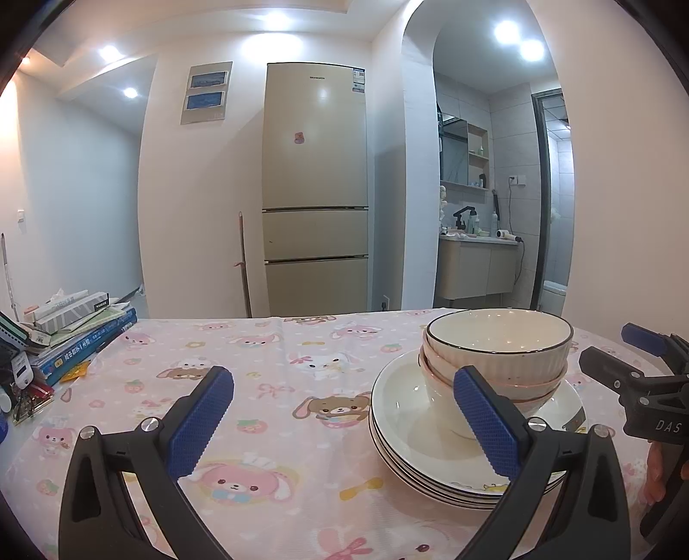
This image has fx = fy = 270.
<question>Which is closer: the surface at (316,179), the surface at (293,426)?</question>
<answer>The surface at (293,426).</answer>
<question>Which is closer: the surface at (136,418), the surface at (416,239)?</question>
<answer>The surface at (136,418).</answer>
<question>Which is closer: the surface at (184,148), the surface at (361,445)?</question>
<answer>The surface at (361,445).</answer>
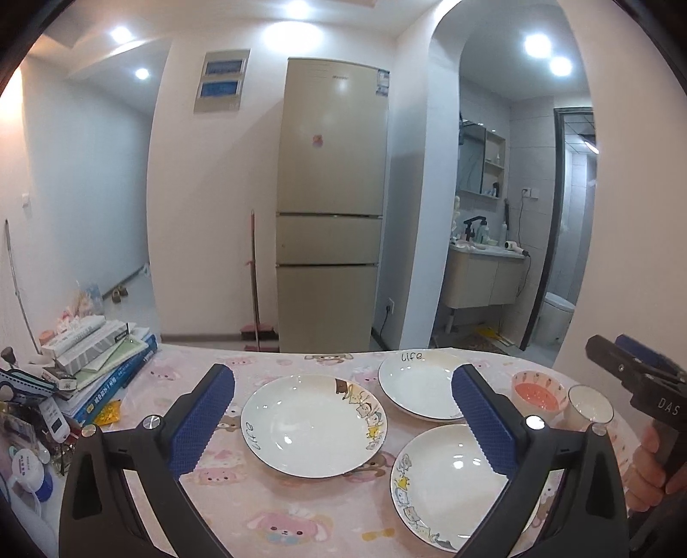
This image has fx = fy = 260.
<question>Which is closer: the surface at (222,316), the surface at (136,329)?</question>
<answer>The surface at (136,329).</answer>
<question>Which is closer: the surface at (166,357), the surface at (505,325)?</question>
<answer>The surface at (166,357).</answer>
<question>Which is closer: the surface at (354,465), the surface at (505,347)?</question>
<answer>The surface at (354,465).</answer>
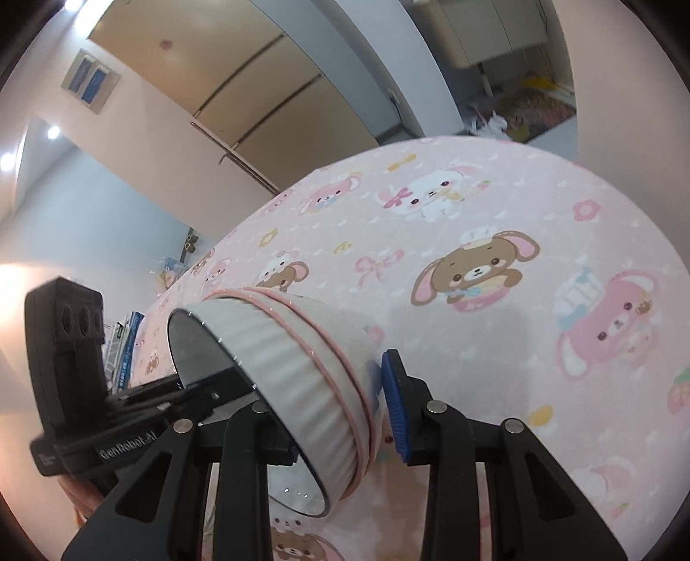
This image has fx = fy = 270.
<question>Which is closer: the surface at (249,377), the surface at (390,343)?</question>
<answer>The surface at (249,377).</answer>
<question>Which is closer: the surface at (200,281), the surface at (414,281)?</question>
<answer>The surface at (414,281).</answer>
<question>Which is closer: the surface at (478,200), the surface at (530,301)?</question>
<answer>The surface at (530,301).</answer>
